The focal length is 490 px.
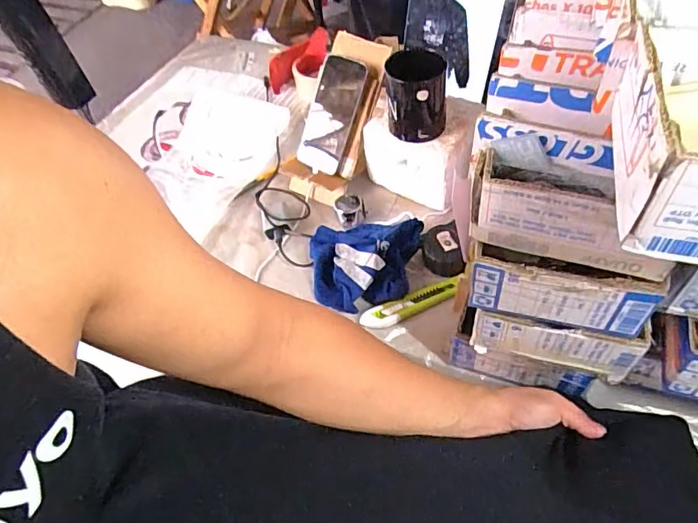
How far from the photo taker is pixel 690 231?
25.9cm

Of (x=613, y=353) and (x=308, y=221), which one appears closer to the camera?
(x=613, y=353)

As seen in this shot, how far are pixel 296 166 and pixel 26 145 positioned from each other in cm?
62.3

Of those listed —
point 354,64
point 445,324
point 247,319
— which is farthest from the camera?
point 354,64

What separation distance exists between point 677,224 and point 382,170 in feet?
1.795

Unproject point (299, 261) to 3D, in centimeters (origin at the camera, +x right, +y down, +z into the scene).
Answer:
(-7.2, 0.1, 72.5)

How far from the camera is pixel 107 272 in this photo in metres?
0.241

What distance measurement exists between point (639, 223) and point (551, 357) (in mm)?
238

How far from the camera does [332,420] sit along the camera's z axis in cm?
42.1

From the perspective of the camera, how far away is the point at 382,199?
80.0 centimetres

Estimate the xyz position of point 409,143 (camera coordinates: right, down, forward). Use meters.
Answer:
(0.089, -0.172, 0.709)

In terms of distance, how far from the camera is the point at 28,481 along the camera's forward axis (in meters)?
0.239

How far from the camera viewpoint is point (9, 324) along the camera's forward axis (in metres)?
0.206

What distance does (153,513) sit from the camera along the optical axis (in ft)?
1.262

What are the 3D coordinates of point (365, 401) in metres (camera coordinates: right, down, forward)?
(0.014, 0.120, 0.416)

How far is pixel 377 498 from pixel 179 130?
81.4 centimetres

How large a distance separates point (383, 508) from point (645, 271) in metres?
0.279

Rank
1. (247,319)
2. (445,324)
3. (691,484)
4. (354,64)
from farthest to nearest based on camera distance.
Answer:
(354,64)
(445,324)
(691,484)
(247,319)

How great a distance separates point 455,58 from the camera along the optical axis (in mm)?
739

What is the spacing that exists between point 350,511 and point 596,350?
10.25 inches

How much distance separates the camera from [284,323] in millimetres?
380

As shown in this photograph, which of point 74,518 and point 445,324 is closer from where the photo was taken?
point 74,518

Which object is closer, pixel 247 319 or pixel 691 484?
pixel 247 319
